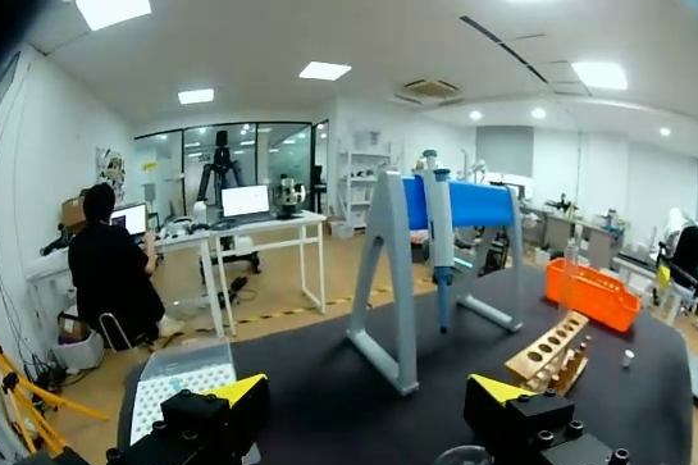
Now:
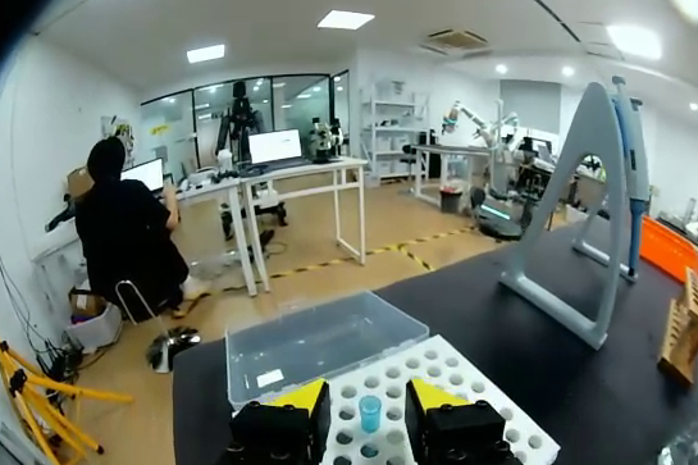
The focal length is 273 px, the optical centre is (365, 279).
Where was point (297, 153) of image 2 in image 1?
[265, 208]
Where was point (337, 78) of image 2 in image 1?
[320, 126]
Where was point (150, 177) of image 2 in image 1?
[134, 220]
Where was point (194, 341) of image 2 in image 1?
hidden
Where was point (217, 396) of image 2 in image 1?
hidden
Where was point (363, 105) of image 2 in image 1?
[340, 156]
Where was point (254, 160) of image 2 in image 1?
[225, 213]
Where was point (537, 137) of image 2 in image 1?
[510, 182]
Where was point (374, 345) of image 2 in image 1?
hidden
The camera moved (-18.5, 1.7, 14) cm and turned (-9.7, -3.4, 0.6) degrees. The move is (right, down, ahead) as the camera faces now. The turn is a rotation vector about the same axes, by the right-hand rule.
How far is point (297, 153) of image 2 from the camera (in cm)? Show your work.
In image 1: (265, 208)
Lens distortion: too large to triangulate
Depth ≈ 166.8 cm
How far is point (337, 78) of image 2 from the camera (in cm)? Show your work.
In image 1: (320, 126)
Lens distortion: too large to triangulate
Depth ≈ 453.1 cm
